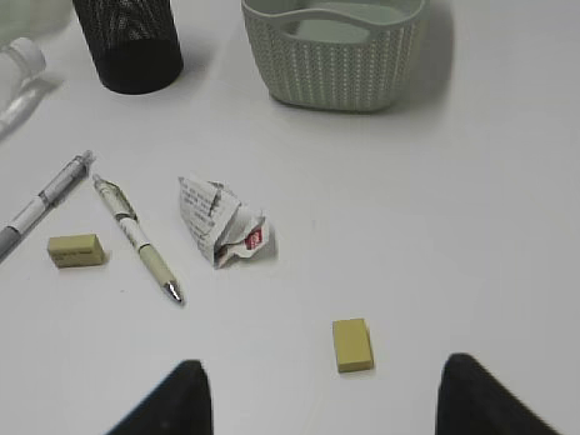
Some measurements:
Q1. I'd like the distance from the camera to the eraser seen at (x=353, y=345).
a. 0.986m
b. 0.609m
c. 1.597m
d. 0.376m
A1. d

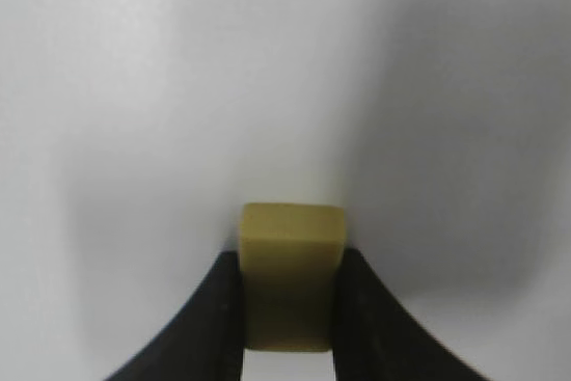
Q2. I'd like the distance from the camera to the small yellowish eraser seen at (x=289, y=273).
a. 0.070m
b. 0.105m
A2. b

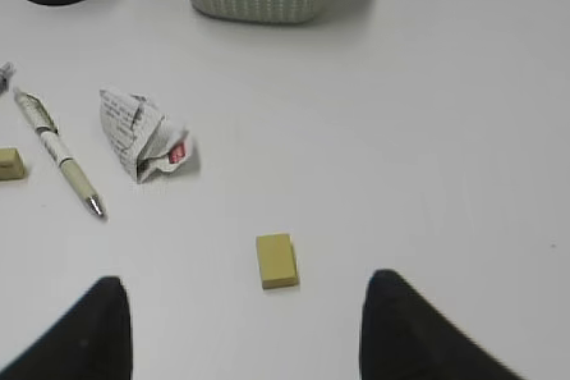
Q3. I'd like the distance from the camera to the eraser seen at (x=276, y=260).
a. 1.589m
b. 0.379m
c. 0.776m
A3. b

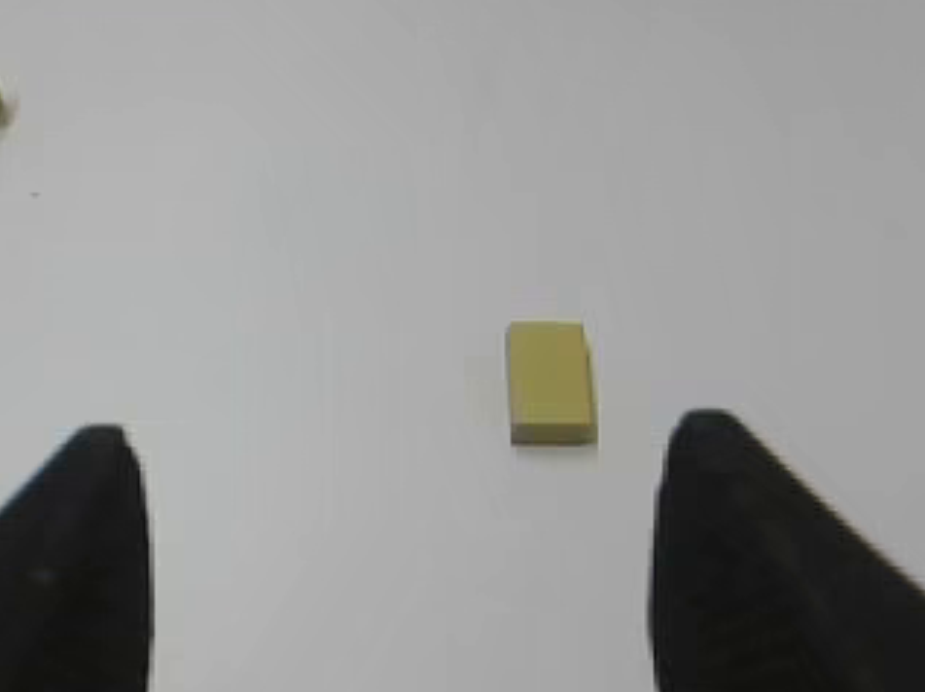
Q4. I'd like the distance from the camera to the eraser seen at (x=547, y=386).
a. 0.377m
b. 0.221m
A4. a

